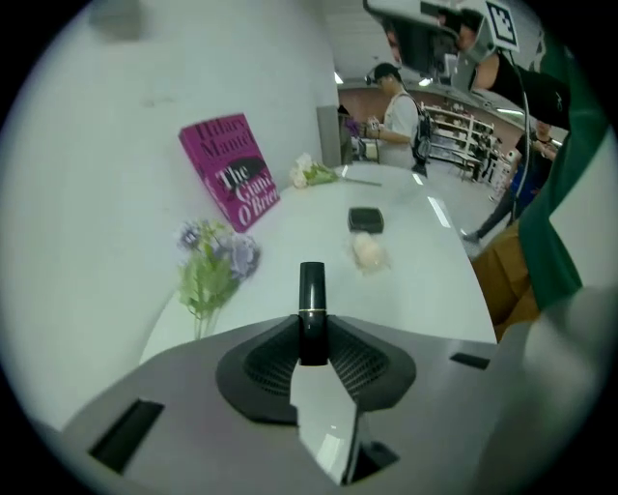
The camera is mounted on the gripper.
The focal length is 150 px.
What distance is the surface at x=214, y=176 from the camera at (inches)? 9.4 inches.
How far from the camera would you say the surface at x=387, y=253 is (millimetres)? 227 millimetres.
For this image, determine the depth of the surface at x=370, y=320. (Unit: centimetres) 16.2 centimetres.
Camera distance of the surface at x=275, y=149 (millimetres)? 463 millimetres.
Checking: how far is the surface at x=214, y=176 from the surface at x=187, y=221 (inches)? 4.2 inches.
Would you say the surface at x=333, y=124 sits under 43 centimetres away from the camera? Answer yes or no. No.
